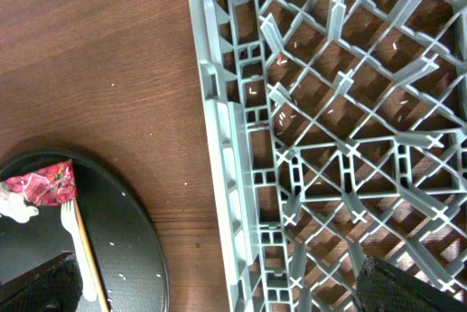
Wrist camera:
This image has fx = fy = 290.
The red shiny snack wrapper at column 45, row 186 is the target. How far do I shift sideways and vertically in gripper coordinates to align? Left: 24.7 cm, down: 13.2 cm
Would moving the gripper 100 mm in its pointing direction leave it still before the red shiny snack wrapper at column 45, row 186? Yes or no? Yes
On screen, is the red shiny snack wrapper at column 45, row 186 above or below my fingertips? Above
